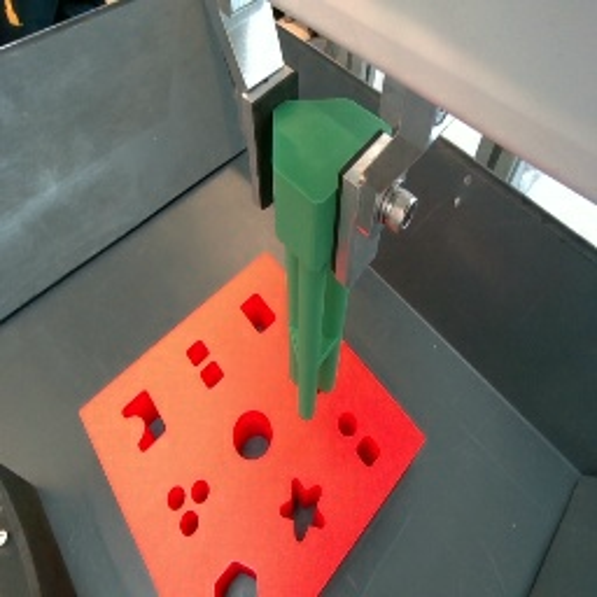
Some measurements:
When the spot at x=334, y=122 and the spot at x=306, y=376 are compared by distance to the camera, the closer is the spot at x=334, y=122.
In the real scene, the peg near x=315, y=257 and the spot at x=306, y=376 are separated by 0.069 meters, point to point.
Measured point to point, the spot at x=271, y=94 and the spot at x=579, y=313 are 0.316 meters apart.
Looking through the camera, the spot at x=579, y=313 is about 0.308 meters away.
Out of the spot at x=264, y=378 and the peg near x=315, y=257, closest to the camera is the peg near x=315, y=257.
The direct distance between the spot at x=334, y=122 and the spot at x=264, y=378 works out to 0.253 meters.
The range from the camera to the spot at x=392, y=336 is 0.439 meters.
